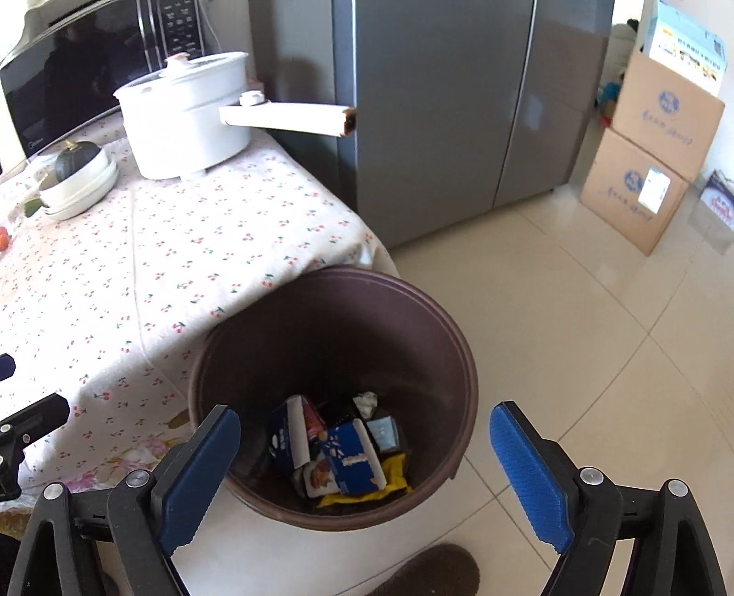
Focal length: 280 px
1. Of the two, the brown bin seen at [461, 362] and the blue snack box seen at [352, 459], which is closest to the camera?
brown bin
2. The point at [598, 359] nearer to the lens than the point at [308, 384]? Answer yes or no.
no
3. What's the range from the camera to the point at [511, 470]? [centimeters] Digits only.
8.8
